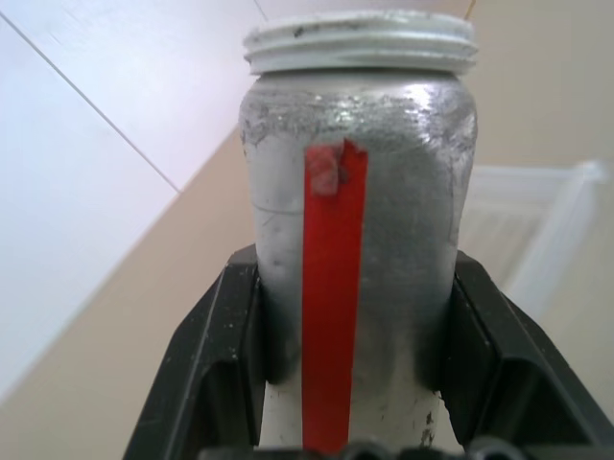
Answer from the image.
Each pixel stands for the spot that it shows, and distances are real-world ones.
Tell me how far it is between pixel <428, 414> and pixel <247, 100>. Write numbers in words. Seven centimetres.
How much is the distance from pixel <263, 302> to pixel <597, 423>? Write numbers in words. Six centimetres.
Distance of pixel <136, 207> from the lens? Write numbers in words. Fifty-five centimetres.
